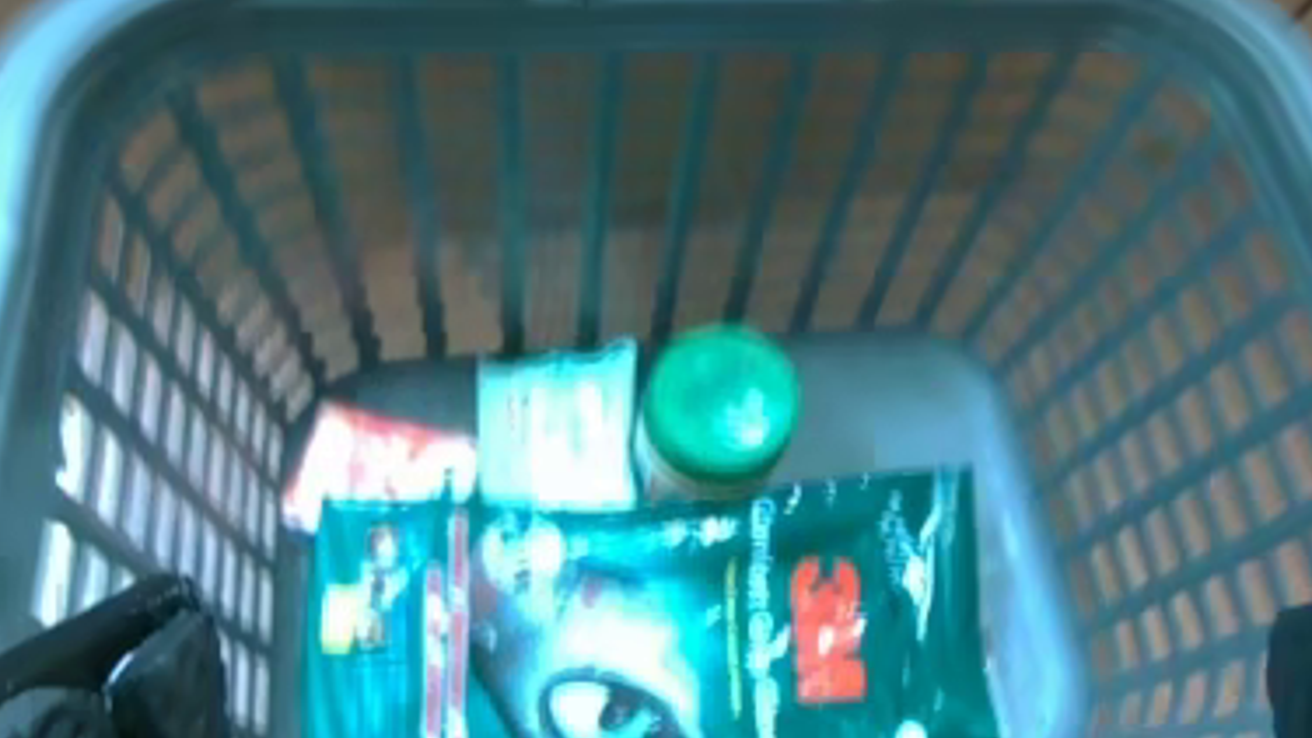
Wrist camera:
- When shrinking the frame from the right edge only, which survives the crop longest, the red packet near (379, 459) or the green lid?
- the red packet
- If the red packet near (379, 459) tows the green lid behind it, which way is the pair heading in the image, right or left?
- left
